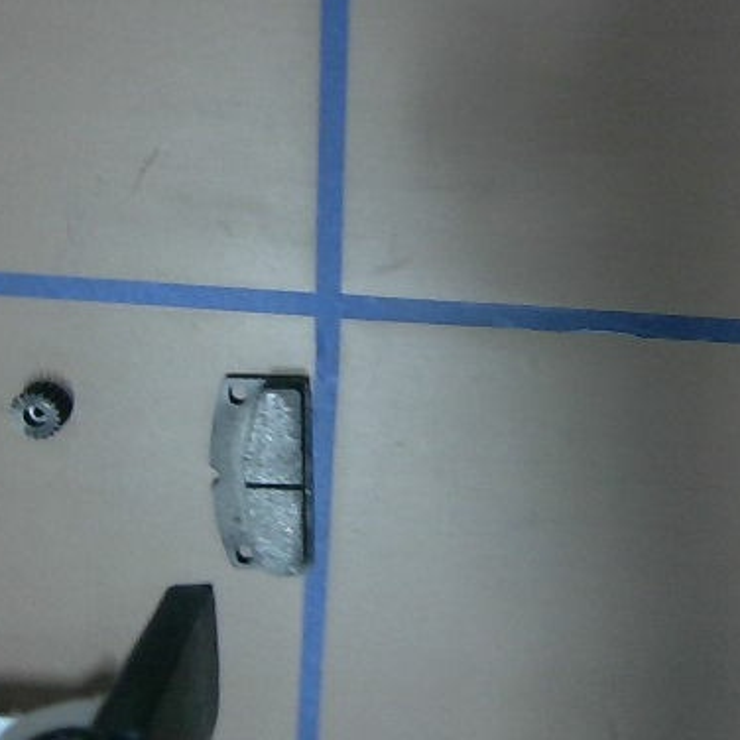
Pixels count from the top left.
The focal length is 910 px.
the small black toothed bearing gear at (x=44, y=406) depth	14.2 inches
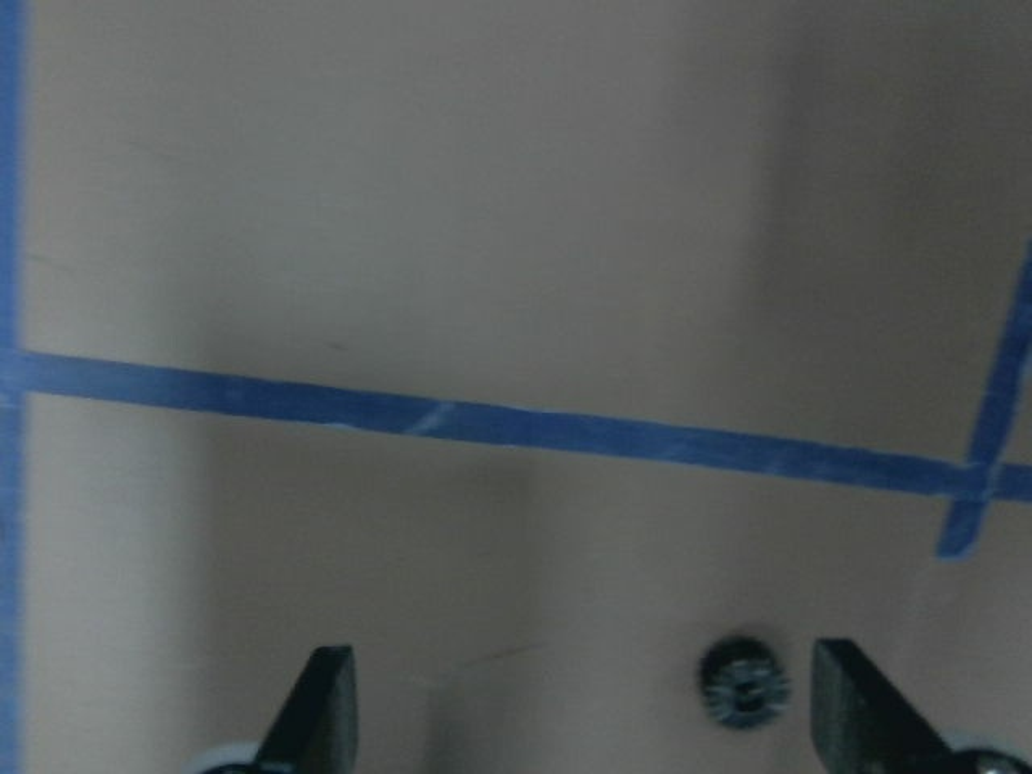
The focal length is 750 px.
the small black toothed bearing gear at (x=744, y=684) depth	7.8 inches
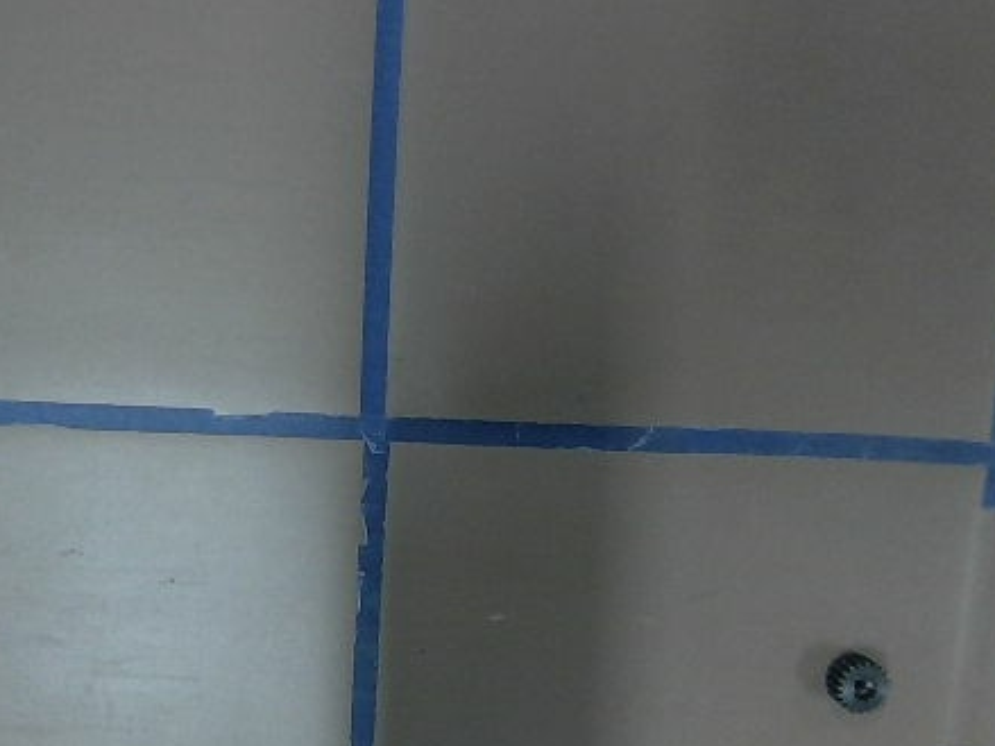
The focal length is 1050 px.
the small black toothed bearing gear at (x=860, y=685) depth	16.4 inches
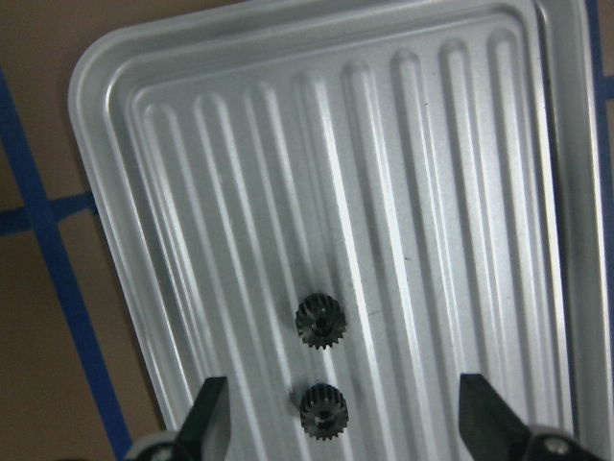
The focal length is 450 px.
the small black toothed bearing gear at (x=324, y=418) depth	8.0 inches
